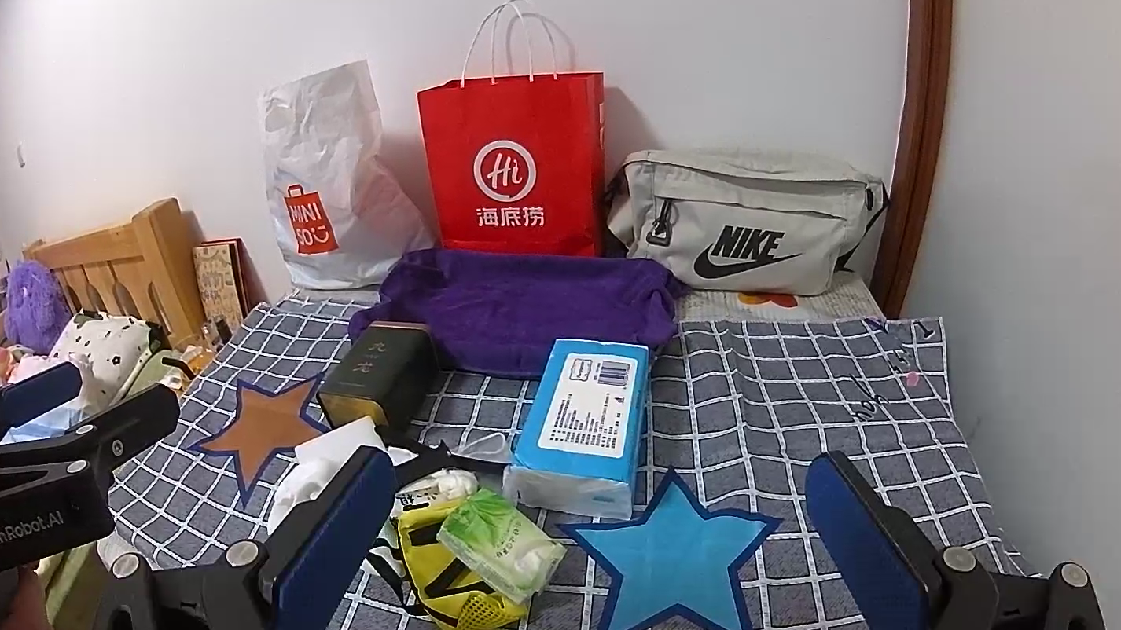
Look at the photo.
> which is narrower irl: the blue tissue pack or the grey Nike bag located at (x=729, y=219)?
blue tissue pack
> In the photo, is the grey Nike bag located at (x=729, y=219) further right or further left than the white pouch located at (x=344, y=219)?
right
> Pretend the robot grabs the white pouch and brings it to the blue star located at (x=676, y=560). Does the gripper carry it left or right in the frame?
right
> What 3D move in camera directions (left/right, up/down, forward/back) takes the blue star located at (x=676, y=560) to the position of the blue tissue pack located at (x=575, y=453)? Give it in inches. Positive means right and down and forward.
[-2.9, -3.1, +1.0]
